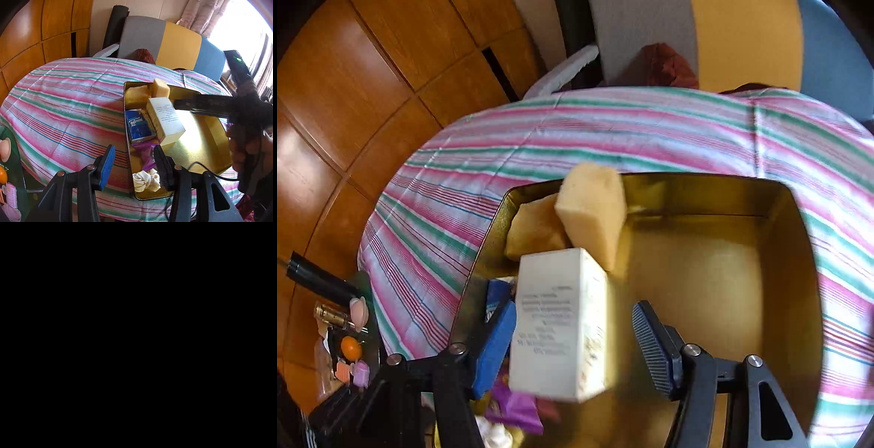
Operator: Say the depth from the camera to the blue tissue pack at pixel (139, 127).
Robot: About 21.1 cm
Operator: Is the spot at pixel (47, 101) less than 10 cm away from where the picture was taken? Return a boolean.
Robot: False
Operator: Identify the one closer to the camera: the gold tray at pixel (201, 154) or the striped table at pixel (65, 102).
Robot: The gold tray
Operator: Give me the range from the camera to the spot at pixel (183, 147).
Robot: About 22.8 cm
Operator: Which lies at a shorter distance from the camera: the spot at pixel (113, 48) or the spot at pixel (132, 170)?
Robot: The spot at pixel (132, 170)
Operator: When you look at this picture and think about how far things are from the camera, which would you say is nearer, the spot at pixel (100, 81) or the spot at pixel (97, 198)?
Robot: The spot at pixel (97, 198)
